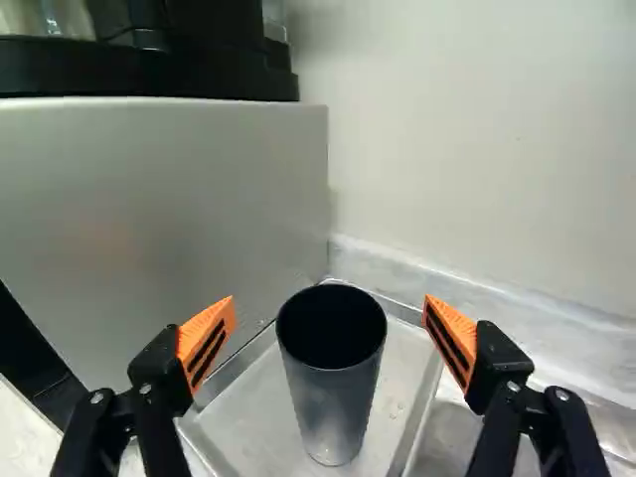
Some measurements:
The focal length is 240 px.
How much farther away does the spot at (556, 320) sit than the metal tray at (227, 444) (cm)? 6.4
In this image, is the dark grey cup at (332, 374) over 20 cm away from the camera? Write 1 for yes and 0 for no. 0
Distance of the spot at (225, 256) from the lens (cm)? 25.5
Determine the distance from the dark grey cup at (332, 374) to the metal tray at (227, 444). I need it in cm. 20.2
